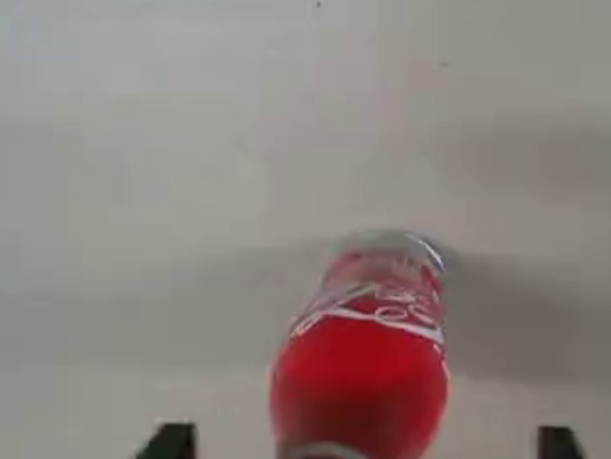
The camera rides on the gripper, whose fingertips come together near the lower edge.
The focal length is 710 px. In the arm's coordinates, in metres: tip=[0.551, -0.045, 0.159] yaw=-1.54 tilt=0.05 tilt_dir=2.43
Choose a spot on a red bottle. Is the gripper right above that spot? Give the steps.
Red bottle: pixel (361, 379)
Spot straight below the gripper: (369, 446)
Error right in the picture ≈ -0.004 m
Error up in the picture ≈ 0.005 m
Picture right, in the arm's axes = (cos(yaw), sin(yaw)) = (cos(-1.54), sin(-1.54)) = (0.031, -1.000)
Picture up, in the arm's axes = (-sin(yaw), cos(yaw)) = (1.000, 0.031)
Move = error right × picture right + error up × picture up = -0.004 × (0.031, -1.000) + 0.005 × (1.000, 0.031) = (0.005, 0.004) m
New position = tip + move = (0.551, -0.045) + (0.005, 0.004) = (0.556, -0.041) m
Distance to move = √(0.005² + 0.004²) = 0.006 m
Lined up (within 0.02 m)? 0.006 < 0.02, so yes
